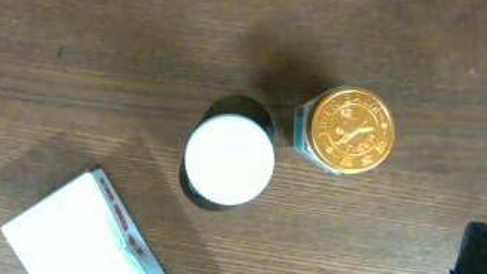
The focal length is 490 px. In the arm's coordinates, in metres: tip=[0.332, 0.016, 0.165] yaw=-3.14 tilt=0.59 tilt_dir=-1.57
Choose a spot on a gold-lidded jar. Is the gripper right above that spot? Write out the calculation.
Gold-lidded jar: at (342, 122)
Where the gripper would land: (223, 208)
Error right in the image ≈ 0.054 m
Error up in the image ≈ 0.033 m
Image right, in the arm's axes = (cos(yaw), sin(yaw)) = (cos(-3.14), sin(-3.14)) = (-1.000, -0.002)
Image up, in the arm's axes = (-sin(yaw), cos(yaw)) = (0.002, -1.000)
Move = error right × image right + error up × image up = 0.054 × (-1.000, -0.002) + 0.033 × (0.002, -1.000) = (-0.054, -0.033) m
Target = tip + move = (0.332, 0.016) + (-0.054, -0.033) = (0.278, -0.017) m
Distance to move = √((-0.054)² + (-0.033)²) = 0.063 m
Lined up (within 0.02 m)? 0.063 ≥ 0.02, so no
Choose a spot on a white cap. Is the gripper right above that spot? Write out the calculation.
White cap: at (230, 148)
Where the gripper would land: (223, 208)
Error right in the image ≈ 0.002 m
Error up in the image ≈ 0.020 m
Image right, in the arm's axes = (cos(yaw), sin(yaw)) = (cos(-3.14), sin(-3.14)) = (-1.000, -0.002)
Image up, in the arm's axes = (-sin(yaw), cos(yaw)) = (0.002, -1.000)
Move = error right × image right + error up × image up = 0.002 × (-1.000, -0.002) + 0.020 × (0.002, -1.000) = (-0.002, -0.020) m
Target = tip + move = (0.332, 0.016) + (-0.002, -0.020) = (0.330, -0.004) m
Distance to move = √((-0.002)² + (-0.020)²) = 0.02010 m
Lined up (within 0.02 m)? 0.02010 ≥ 0.02, so no
